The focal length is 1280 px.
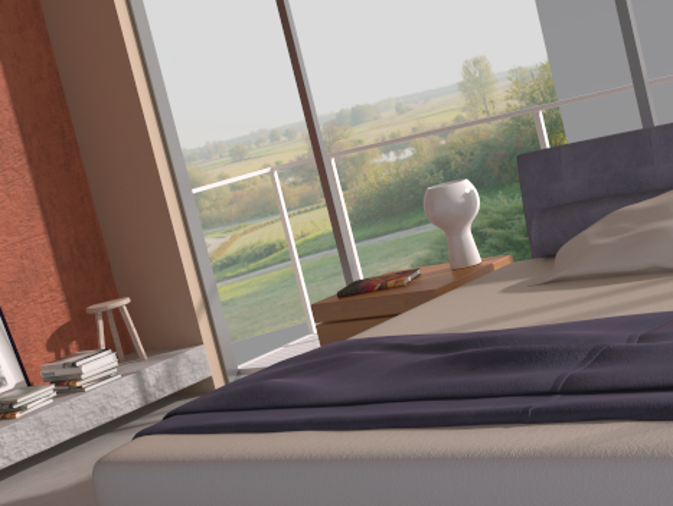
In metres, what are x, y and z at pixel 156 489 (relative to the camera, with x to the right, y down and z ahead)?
(-0.44, 0.58, 3.13)

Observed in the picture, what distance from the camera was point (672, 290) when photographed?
3642 mm

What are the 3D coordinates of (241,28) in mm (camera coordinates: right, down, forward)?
(-1765, -4158, 23634)

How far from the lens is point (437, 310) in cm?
426

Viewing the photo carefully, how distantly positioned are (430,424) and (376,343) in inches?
37.8

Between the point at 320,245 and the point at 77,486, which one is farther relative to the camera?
the point at 320,245

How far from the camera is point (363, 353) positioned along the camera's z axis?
11.8ft

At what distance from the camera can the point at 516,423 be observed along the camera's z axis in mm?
2658

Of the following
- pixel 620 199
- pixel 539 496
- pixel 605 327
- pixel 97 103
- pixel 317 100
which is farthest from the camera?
pixel 317 100

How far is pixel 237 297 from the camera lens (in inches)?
941

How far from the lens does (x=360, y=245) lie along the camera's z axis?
957 inches

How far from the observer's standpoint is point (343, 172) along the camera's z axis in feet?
79.2

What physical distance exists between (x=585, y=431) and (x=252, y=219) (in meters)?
21.5

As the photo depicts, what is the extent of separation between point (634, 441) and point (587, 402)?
0.24 m

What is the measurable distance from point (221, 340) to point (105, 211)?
0.98m

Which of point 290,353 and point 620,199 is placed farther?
point 290,353

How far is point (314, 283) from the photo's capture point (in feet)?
79.3

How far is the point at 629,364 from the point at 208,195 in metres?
21.1

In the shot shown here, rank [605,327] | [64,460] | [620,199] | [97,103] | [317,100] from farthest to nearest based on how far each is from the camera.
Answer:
1. [317,100]
2. [97,103]
3. [64,460]
4. [620,199]
5. [605,327]

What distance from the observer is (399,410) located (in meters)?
2.95

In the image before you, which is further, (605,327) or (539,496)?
(605,327)

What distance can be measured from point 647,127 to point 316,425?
2.21 m

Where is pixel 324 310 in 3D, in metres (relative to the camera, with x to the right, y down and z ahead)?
(-0.05, 0.23, 5.12)
